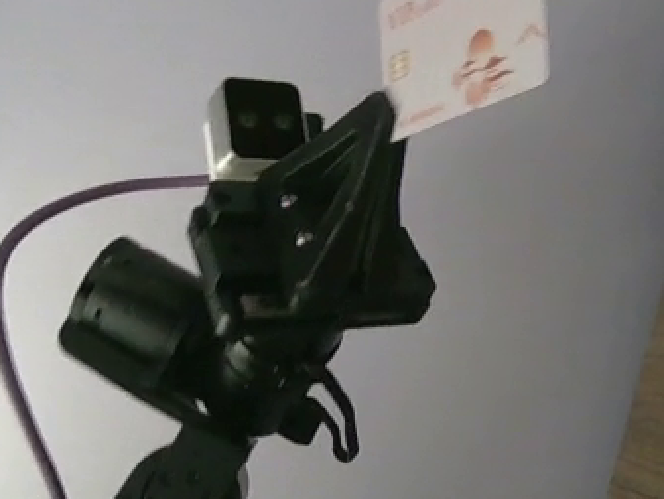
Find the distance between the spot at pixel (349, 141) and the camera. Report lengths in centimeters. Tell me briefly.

The spot at pixel (349, 141) sits 31 centimeters from the camera.

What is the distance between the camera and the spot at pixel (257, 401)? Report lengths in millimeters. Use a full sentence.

The camera sees the spot at pixel (257, 401) at a depth of 389 millimeters.

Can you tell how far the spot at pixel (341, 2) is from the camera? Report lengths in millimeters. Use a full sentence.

The estimated depth of the spot at pixel (341, 2) from the camera is 737 millimeters.

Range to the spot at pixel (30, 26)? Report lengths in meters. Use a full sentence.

In this image, the depth of the spot at pixel (30, 26) is roughly 0.73 meters.

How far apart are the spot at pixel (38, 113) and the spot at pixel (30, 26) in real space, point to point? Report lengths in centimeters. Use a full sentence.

Measured point to point, the spot at pixel (38, 113) and the spot at pixel (30, 26) are 8 centimeters apart.

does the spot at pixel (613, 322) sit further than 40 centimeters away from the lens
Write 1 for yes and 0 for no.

1

